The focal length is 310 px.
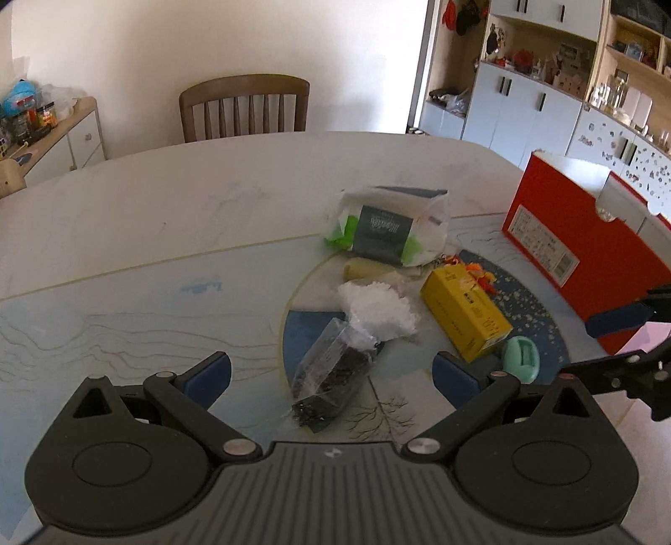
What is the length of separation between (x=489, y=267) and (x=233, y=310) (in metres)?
0.244

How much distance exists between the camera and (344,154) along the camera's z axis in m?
0.455

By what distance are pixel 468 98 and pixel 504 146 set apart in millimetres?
600

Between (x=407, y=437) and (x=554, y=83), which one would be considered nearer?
(x=407, y=437)

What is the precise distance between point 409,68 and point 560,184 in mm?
1185

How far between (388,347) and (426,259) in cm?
9.9

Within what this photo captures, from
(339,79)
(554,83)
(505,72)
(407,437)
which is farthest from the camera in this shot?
(505,72)

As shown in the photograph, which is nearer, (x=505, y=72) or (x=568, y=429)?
(x=568, y=429)

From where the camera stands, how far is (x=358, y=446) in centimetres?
6.0

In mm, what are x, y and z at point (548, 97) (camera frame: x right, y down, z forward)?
(1477, -1243, 1502)

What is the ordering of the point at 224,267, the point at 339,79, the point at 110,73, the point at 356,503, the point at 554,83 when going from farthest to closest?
the point at 554,83, the point at 339,79, the point at 110,73, the point at 224,267, the point at 356,503

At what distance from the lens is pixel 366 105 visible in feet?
3.880

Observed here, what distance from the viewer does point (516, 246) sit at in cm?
32.5

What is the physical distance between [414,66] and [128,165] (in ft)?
4.035

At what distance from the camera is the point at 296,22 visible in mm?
838

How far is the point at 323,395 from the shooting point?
15.4cm

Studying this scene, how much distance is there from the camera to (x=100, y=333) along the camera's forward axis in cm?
19.1

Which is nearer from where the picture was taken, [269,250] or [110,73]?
[269,250]

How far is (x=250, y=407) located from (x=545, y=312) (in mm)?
270

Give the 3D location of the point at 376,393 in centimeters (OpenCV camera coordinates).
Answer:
(2.8, 7.3, 18.8)

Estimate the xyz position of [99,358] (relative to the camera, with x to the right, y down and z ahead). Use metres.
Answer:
(-0.170, 0.058, 0.177)

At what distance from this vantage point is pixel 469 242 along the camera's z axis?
1.053 ft

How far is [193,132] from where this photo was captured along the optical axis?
0.903 metres
